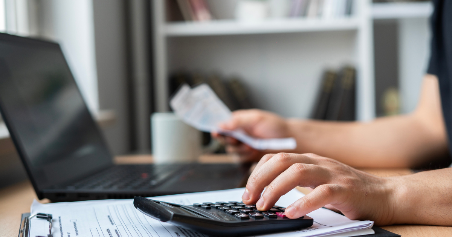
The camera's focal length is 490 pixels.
1. For the log: distance between the bookshelf located at column 258, row 27 and the white mug located at column 174, row 139?
2.2 ft
2. Tell me how wide the white mug is.
0.4 ft
3. Which is nearer in depth, the book on shelf located at column 336, row 96 or the laptop keyboard?
the laptop keyboard
4. Compute the depth of the bookshelf located at column 258, row 27 in camera coordinates.
5.0 ft
5. Range to the white mug?
3.3 ft
